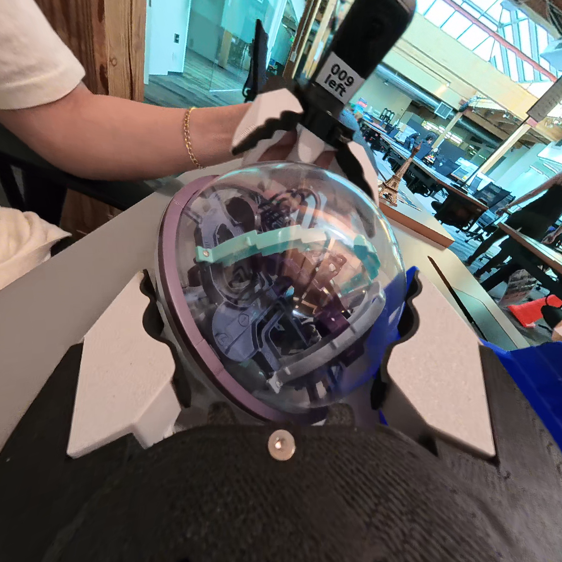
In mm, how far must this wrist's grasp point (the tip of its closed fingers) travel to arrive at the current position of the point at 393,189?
769

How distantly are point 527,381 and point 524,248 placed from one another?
2.108 metres

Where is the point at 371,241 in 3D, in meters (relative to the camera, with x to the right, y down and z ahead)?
(0.044, -0.020, 0.116)

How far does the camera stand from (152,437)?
0.201ft

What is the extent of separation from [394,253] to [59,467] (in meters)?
0.138

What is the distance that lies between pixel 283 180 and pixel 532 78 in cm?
794.7

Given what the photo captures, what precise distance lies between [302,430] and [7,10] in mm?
390

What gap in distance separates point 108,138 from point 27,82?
72mm

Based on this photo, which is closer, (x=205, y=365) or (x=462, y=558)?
(x=462, y=558)

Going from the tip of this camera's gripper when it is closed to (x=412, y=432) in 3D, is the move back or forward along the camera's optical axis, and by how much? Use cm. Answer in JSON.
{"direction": "back", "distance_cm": 9.2}

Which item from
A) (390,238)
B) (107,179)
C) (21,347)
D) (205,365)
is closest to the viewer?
(205,365)

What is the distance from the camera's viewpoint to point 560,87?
7.139 feet

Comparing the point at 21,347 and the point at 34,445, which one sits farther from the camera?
the point at 21,347

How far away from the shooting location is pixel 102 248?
222 millimetres

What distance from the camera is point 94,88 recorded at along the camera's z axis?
1.909ft

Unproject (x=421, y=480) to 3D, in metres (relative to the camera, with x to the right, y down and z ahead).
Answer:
(0.027, 0.038, 0.045)

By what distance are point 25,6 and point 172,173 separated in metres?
0.170

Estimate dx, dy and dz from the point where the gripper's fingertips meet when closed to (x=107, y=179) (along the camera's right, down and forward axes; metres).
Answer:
(-0.237, -0.124, 0.168)

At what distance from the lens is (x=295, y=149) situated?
0.214 m

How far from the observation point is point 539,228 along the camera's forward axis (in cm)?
217.4

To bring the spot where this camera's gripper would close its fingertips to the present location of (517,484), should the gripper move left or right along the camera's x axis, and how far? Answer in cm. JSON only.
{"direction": "right", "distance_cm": 4.8}

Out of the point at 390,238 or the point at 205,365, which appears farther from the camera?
the point at 390,238

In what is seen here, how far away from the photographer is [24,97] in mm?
239

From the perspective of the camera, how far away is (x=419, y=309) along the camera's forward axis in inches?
3.65

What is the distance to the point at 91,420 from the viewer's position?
0.057 m

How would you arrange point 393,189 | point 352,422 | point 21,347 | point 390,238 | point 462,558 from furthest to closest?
point 393,189 > point 21,347 > point 390,238 > point 352,422 > point 462,558

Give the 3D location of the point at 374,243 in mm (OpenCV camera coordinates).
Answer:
(46, -19, 117)
